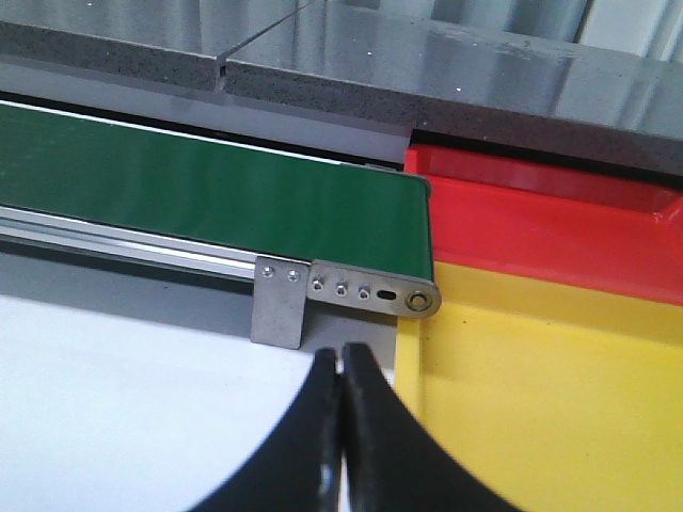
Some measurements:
Pick the farther one: the spot at pixel (395, 444) or the spot at pixel (681, 139).
Answer:
spot at pixel (681, 139)
Do you think the spot at pixel (66, 425) or the spot at pixel (540, 114) is closer to the camera?
Answer:
spot at pixel (66, 425)
From the camera's viewpoint, is the spot at pixel (345, 291) closer in than the spot at pixel (550, 49)?
Answer:
yes
Please give distance of the spot at pixel (190, 239) from the spot at pixel (345, 291). Answer in millimeters.
Answer:
99
The spot at pixel (190, 239) — depth (millimeters)?
Answer:
319
What's the length of the vector from the spot at pixel (550, 49) to the spot at pixel (395, 444) (millimeters)?
Answer:
1062
